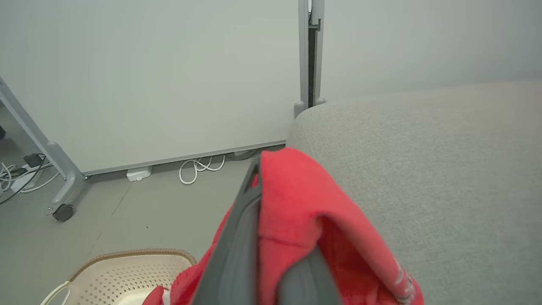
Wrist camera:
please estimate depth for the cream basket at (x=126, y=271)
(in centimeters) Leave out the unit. 47.1
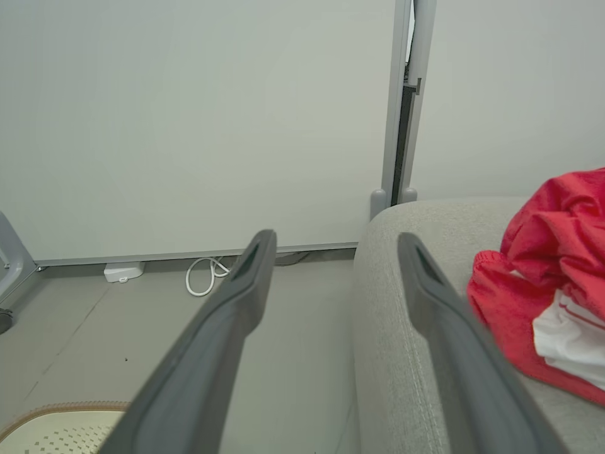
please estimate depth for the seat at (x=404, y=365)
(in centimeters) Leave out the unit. 27.6
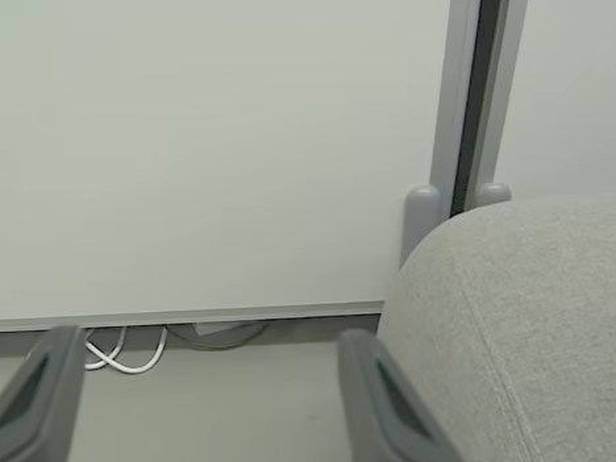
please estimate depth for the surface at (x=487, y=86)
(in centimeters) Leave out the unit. 74.6
